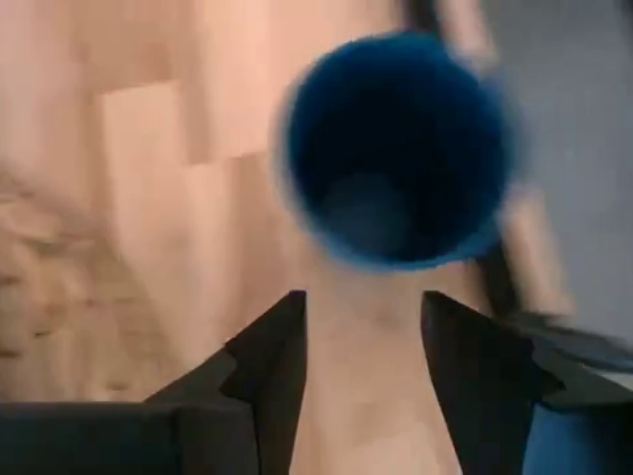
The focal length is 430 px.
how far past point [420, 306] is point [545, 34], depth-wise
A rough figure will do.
92 centimetres
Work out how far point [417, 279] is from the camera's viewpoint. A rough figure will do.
23 centimetres
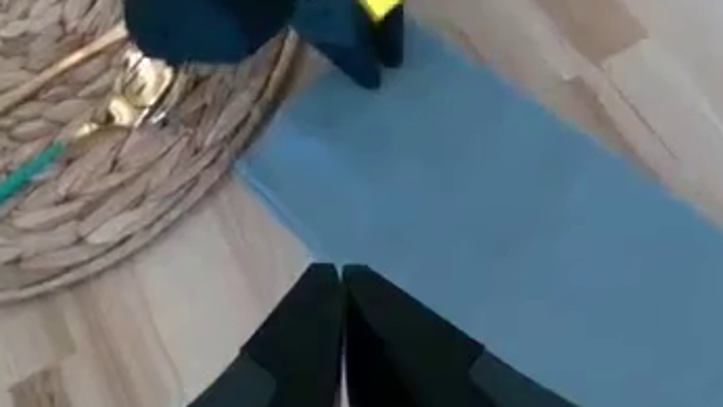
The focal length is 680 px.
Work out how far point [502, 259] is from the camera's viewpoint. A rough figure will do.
30 centimetres
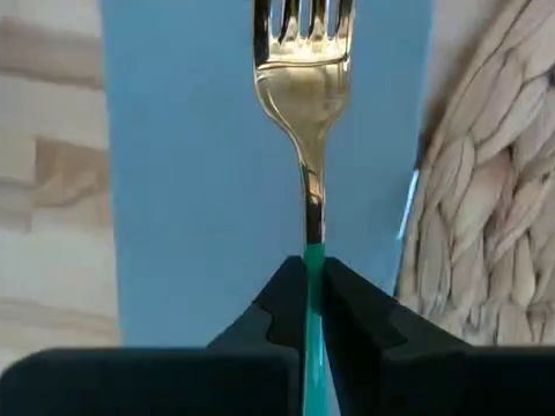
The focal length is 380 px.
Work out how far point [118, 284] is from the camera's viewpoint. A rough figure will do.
16 centimetres
